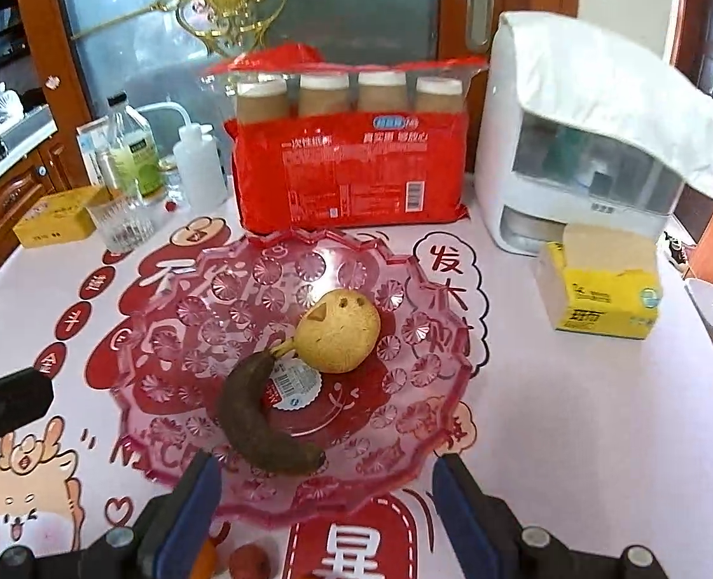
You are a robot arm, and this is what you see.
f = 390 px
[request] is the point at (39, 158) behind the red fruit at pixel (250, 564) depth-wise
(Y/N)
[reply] Y
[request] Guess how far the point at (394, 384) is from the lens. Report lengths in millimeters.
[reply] 305 mm
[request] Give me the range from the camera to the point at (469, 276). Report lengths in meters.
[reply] 0.436 m
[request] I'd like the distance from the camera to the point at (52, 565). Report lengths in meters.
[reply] 0.049 m
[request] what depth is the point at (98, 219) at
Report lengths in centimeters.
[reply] 44.2 cm
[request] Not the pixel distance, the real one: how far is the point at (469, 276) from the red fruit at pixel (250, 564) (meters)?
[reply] 0.364 m
